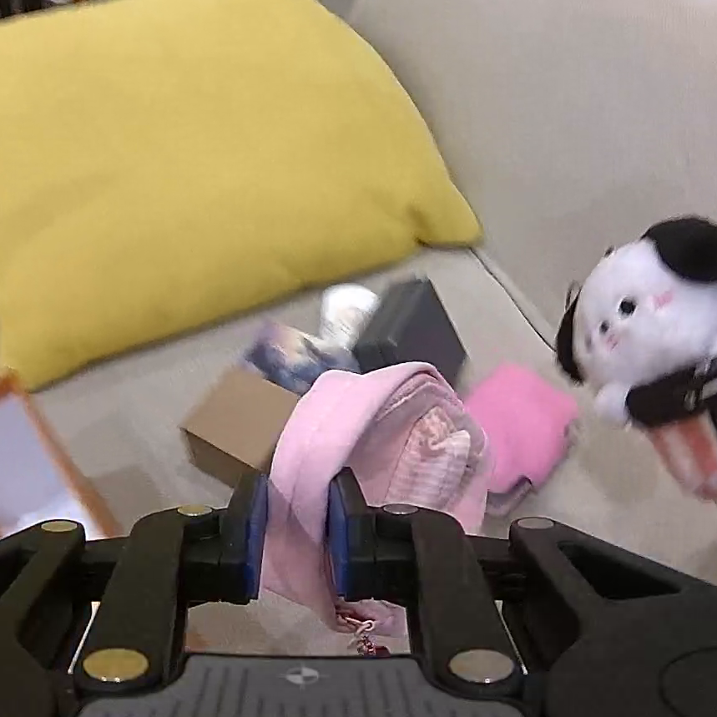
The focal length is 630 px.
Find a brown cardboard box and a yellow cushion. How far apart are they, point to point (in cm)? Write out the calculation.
Brown cardboard box: pixel (234, 427), depth ≈ 36.1 cm
Yellow cushion: pixel (174, 156), depth ≈ 45.0 cm
Offset in the image plane ≈ 19.7 cm
Depth offset = 45.0 − 36.1 = 8.9 cm
Distance = √(offset in the image plane² + depth offset²) = √(19.7² + 8.9²) = 21.6 cm
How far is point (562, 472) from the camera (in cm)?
38.8
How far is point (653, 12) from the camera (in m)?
0.378
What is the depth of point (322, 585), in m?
0.136
